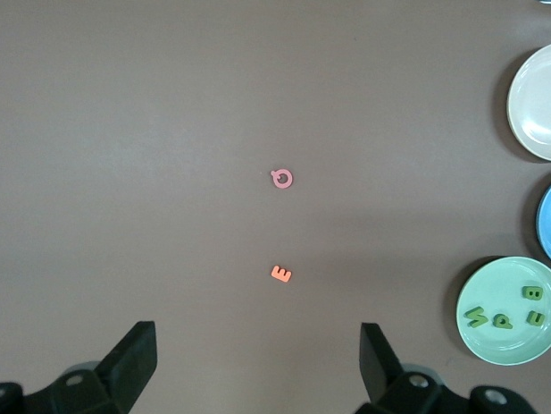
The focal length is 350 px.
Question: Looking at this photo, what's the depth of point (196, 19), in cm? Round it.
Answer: Approximately 58 centimetres

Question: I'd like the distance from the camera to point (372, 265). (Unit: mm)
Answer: Approximately 616 millimetres

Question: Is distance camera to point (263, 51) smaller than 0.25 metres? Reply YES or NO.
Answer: NO

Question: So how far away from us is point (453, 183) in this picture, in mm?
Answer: Approximately 607 millimetres

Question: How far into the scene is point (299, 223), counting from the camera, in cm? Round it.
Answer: Approximately 61 centimetres

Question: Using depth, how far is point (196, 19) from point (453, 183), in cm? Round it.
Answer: Approximately 52 centimetres

